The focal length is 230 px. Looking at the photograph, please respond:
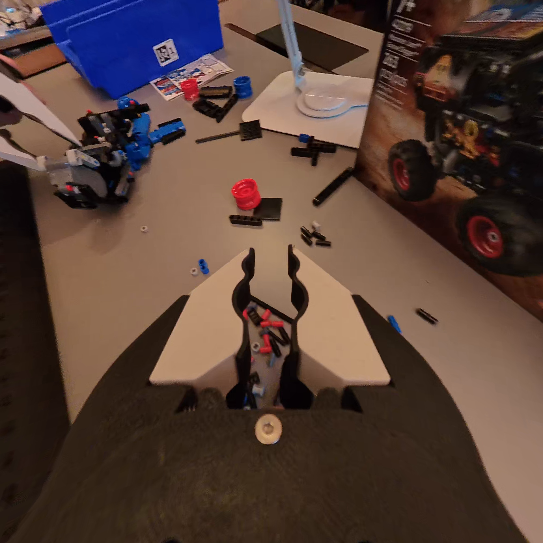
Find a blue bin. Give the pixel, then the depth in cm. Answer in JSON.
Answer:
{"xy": [132, 44], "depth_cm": 40.6}

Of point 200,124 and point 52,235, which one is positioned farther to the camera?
point 200,124

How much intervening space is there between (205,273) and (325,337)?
0.186 metres

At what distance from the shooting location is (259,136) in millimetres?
337

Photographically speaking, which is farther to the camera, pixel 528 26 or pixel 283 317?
pixel 283 317

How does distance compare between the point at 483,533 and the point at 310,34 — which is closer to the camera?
the point at 483,533

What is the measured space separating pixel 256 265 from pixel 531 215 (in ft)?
0.686

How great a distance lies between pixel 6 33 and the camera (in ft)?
1.840

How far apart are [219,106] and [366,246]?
358mm

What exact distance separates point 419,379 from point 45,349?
0.964 ft

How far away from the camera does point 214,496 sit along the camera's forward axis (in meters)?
0.040

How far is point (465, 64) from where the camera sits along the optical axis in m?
0.138

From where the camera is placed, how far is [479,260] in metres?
0.198

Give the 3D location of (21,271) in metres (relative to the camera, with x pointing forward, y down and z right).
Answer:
(0.250, 0.000, -0.275)

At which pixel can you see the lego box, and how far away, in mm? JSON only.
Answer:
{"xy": [458, 123], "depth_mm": 157}

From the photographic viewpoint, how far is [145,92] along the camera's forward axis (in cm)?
44.7

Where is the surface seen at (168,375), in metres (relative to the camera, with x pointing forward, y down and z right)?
(0.064, 0.029, -0.029)

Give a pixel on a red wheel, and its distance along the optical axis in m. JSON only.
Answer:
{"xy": [246, 194], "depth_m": 0.264}

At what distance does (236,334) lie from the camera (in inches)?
3.01

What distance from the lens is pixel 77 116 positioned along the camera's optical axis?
43.4 centimetres
